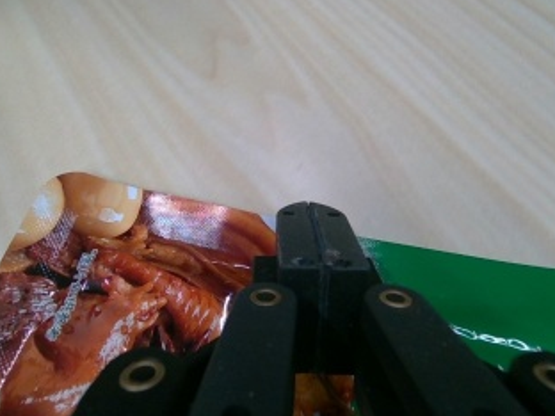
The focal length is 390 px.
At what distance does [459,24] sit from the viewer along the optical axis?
0.526 feet

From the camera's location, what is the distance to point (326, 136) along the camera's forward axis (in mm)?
135

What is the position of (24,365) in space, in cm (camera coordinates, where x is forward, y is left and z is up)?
(10.1, 6.8, -4.2)

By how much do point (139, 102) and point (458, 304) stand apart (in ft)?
0.416

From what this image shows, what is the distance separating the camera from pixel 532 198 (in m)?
0.123

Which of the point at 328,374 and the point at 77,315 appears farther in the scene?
the point at 77,315

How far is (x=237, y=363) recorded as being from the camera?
5.5 centimetres

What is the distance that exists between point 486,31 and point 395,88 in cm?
5.1

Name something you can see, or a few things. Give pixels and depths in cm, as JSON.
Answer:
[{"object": "red packet", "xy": [112, 296], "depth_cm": 10.9}]

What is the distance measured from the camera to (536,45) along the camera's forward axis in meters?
0.154

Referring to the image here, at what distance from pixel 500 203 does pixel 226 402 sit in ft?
0.358

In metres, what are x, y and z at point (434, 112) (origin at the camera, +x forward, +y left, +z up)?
(0.139, -0.056, 0.034)

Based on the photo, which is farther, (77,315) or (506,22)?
(506,22)

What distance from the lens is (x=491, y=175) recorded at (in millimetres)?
127

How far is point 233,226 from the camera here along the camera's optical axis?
11.9 centimetres

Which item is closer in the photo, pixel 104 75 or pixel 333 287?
pixel 333 287

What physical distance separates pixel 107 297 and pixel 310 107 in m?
0.093

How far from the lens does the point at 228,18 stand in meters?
0.165
